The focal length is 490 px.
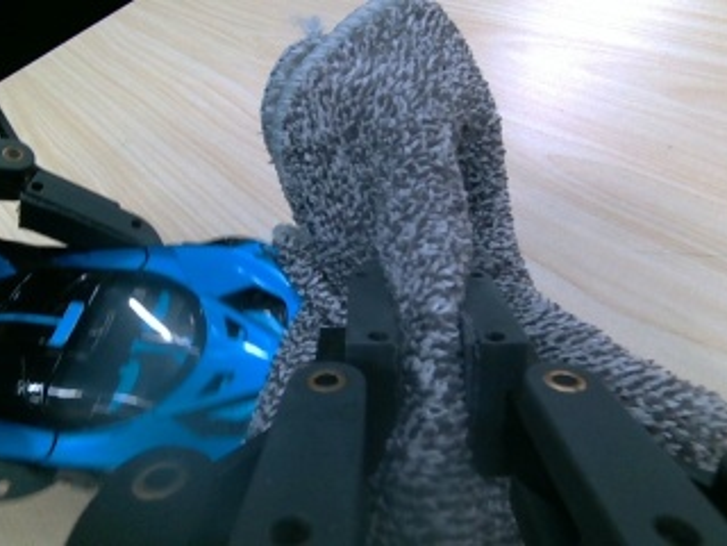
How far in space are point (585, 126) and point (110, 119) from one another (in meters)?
0.292

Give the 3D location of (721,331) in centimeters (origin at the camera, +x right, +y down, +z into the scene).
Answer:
(12.0, 2.0, 16.3)

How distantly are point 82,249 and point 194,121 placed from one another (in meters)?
0.180

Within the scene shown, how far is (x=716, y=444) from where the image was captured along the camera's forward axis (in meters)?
0.082

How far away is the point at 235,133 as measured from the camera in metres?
0.287

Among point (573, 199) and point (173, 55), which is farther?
point (173, 55)

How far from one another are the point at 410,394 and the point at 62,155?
323 mm

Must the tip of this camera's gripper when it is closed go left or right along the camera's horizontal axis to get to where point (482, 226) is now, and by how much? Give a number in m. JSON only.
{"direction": "right", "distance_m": 0.020}

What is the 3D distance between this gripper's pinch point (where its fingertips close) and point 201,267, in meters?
0.056

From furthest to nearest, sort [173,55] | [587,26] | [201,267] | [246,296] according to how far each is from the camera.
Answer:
[173,55]
[587,26]
[201,267]
[246,296]

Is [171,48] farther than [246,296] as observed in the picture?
Yes

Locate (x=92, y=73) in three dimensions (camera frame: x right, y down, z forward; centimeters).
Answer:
(-20.5, -15.0, 37.4)

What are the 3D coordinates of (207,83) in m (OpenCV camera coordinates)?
(-0.103, -0.125, 0.327)

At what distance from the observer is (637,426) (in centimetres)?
6.1

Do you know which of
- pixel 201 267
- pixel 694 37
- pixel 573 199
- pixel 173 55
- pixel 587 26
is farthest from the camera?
pixel 173 55

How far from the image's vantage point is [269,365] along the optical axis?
9.6 centimetres

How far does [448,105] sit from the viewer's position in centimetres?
10.4

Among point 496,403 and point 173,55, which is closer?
point 496,403

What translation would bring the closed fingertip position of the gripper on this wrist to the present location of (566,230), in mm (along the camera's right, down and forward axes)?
(72, -26, 87)

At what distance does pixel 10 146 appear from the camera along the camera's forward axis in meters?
0.135

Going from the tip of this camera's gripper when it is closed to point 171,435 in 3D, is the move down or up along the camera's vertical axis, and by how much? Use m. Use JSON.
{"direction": "down", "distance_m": 0.027}

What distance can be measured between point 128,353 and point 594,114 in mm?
222

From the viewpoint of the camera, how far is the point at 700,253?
18.0 cm

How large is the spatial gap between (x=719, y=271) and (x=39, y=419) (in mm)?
215

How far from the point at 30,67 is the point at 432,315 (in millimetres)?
465

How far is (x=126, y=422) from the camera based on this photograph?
0.110m

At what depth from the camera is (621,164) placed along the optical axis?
21.2cm
